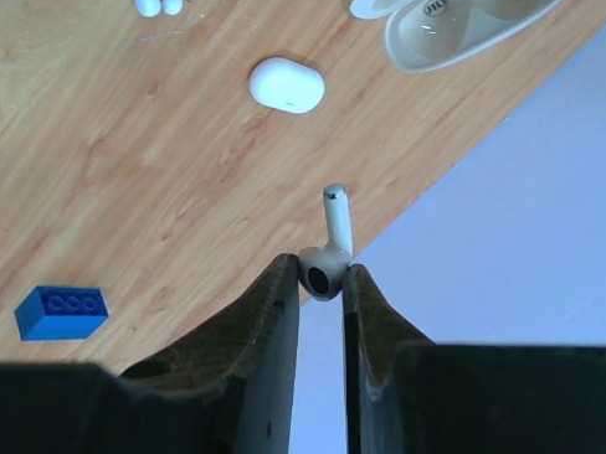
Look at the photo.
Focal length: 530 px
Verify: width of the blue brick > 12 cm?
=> Nope
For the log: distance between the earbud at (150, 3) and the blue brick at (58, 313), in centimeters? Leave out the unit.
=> 29.9
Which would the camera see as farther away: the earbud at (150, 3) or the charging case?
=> earbud
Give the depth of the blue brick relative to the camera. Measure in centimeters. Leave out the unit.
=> 46.6
